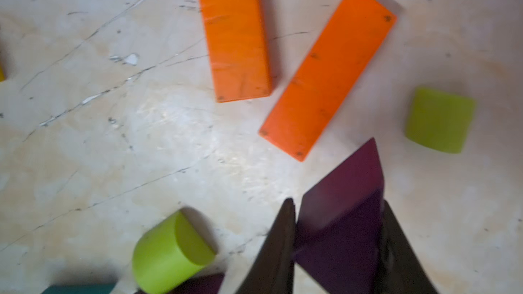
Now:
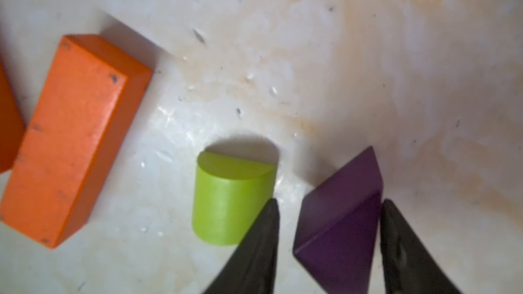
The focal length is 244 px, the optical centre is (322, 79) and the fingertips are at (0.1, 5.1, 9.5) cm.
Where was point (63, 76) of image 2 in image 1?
[346, 15]
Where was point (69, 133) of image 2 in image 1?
[341, 61]
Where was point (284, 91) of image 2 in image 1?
[484, 42]
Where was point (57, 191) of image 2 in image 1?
[320, 110]
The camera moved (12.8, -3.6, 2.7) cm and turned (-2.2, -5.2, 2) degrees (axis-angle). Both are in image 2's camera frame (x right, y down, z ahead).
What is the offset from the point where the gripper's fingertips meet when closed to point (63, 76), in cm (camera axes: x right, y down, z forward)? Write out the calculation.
Same point in image 1: (346, 15)
Lens distortion: small
Without the rotation = (346, 15) rotated by (2.2, 5.2, -2) degrees = (367, 3)
Disparity in x = 367 - 63 = 304 px
Pixels from centre = 367 - 322 = 45 px
Depth = (focal length · move right - pixels from centre · move ahead) / disparity = (244 · 12.8 - 45 · 2.7) / 304 = (3123.2 - 121.5) / 304 = 3001.7 / 304 = 9.9 cm
Right of the camera = (x - centre x) · depth / focal length = (63 - 322) · 9.9 / 244 = -10.5 cm
Down from the camera = (y - centre y) · depth / focal length = (76 - 79) · 9.9 / 244 = -0.1 cm
Offset = (right, down, depth) - fingertips = (-10.5, -0.1, 9.9) - (0.1, 5.1, 9.5) = (-10.6, -5.2, 0.4) cm
Between the fingers? no
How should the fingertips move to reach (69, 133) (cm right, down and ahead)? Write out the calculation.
Same point in image 1: (341, 61)
Lens distortion: small
Without the rotation = (341, 61) rotated by (2.2, 5.2, -2) degrees = (363, 50)
Disparity in x = 363 - 69 = 294 px
Pixels from centre = 363 - 322 = 41 px
Depth = (focal length · move right - pixels from centre · move ahead) / disparity = (244 · 12.8 - 41 · 2.7) / 294 = (3123.2 - 110.7) / 294 = 3012.5 / 294 = 10.2 cm
Right of the camera ≈ -10.7 cm
Down from the camera ≈ 2.1 cm
Offset = (right, down, depth) - fingertips = (-10.7, 2.1, 10.2) - (0.1, 5.1, 9.5) = (-10.8, -3.0, 0.7) cm
Between the fingers? no
